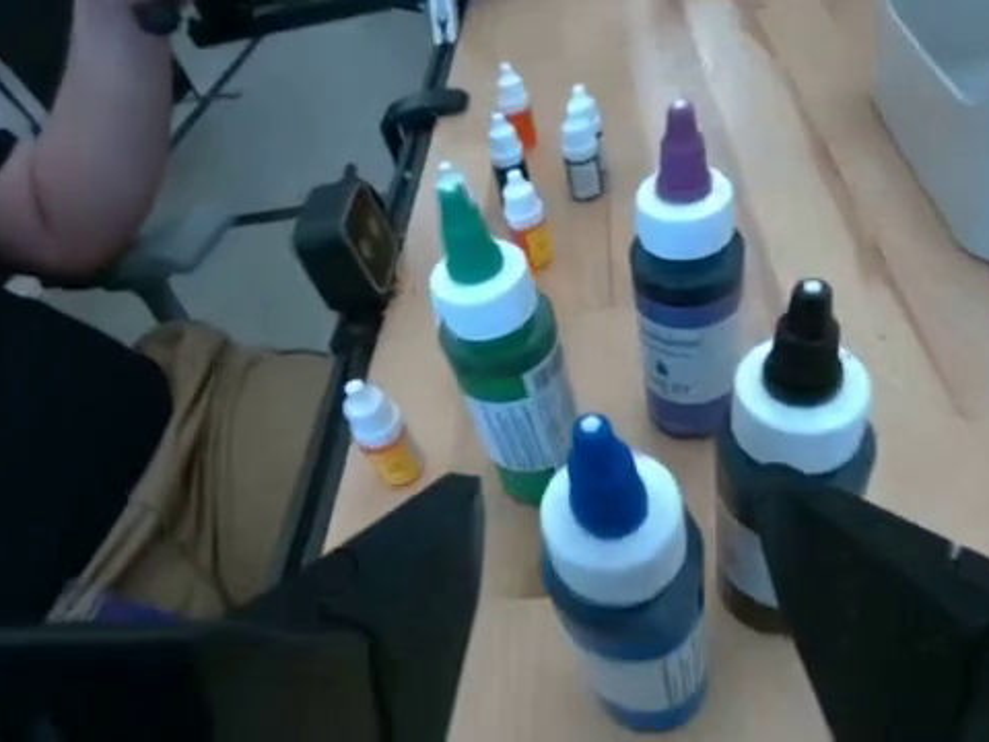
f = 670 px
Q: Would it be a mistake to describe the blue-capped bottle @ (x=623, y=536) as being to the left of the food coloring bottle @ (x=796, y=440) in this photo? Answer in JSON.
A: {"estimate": "no"}
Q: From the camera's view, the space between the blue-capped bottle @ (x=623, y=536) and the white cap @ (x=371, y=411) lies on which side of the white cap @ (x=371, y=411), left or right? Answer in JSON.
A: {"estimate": "right"}
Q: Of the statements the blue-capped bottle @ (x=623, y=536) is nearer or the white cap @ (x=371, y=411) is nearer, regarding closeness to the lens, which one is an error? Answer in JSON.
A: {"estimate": "the white cap is nearer"}
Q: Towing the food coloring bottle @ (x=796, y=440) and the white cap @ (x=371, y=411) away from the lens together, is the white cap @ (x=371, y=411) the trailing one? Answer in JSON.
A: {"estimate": "no"}
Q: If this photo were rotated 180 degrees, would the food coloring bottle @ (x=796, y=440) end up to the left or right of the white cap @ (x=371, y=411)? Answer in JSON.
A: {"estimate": "left"}
